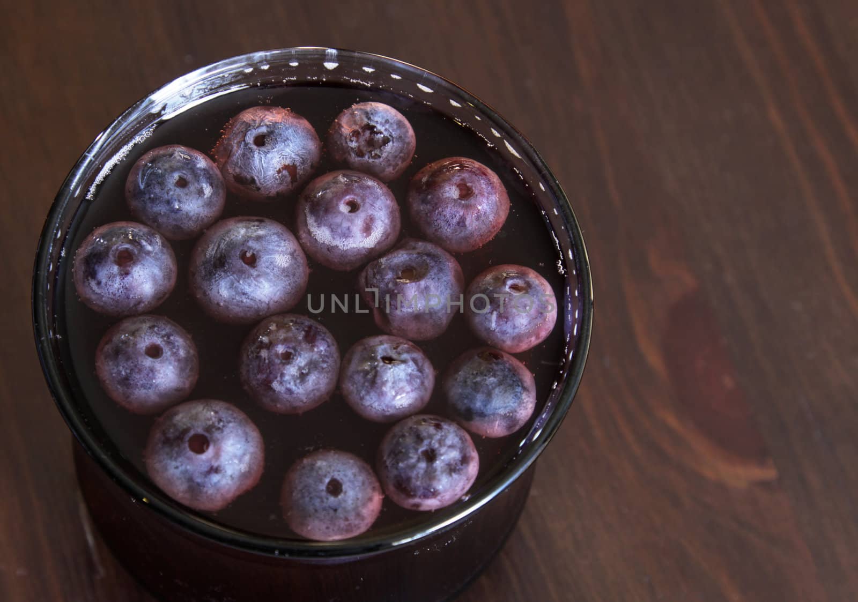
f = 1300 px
the depth at the glass rim at (259, 540)? Answer: 166 mm.
Taking 90 mm as the threshold, is the blueberry at (247, 270) beyond it from the camera? Return a boolean. Answer: True
What depth does the camera see point (229, 339) at? Answer: 182 mm.
I'd like the distance from the camera to point (428, 177). Answer: 190 mm.
Tell me the distance from the viewpoint to point (414, 227). Answer: 190 mm.
